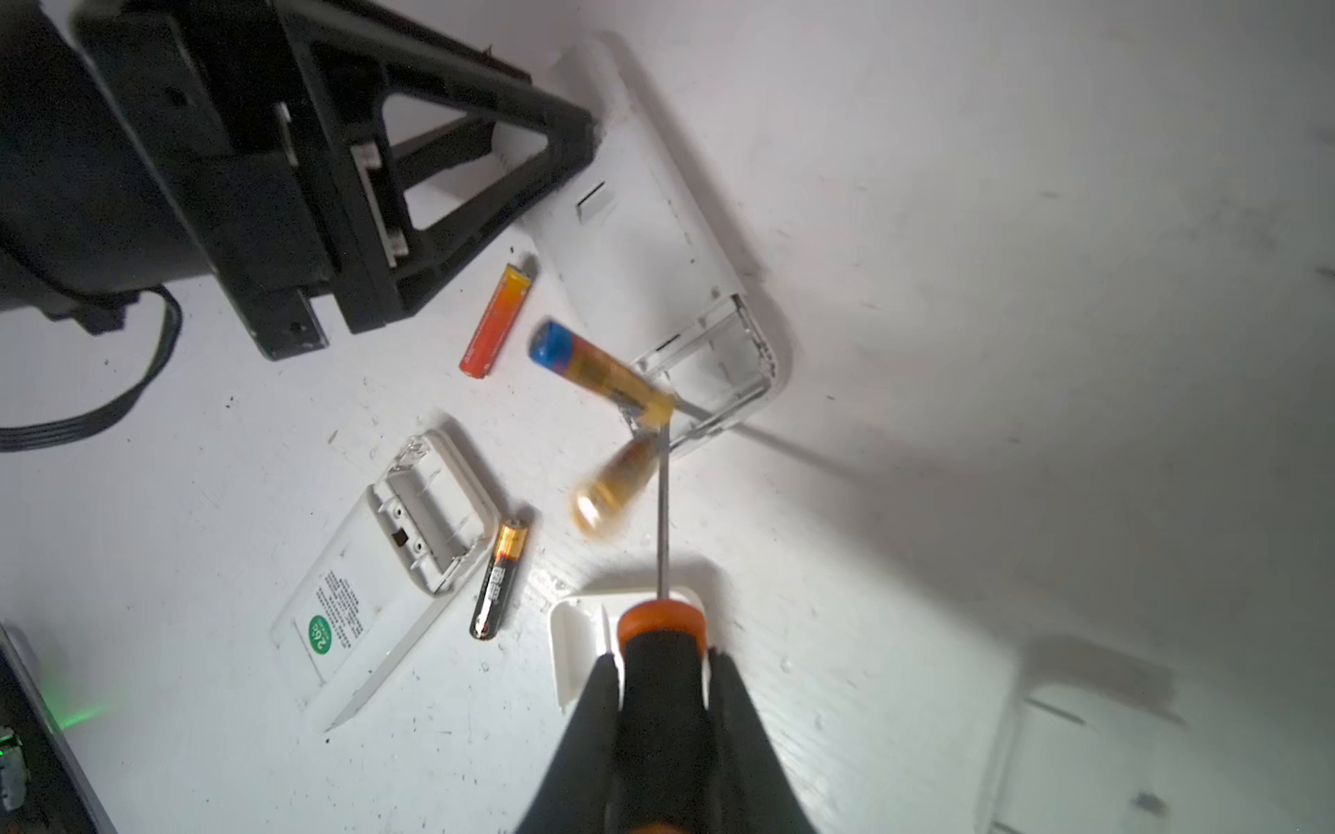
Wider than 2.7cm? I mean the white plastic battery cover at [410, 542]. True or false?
true
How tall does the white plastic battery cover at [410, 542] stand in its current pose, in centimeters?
1.9
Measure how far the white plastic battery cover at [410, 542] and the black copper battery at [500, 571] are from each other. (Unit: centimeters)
4.0
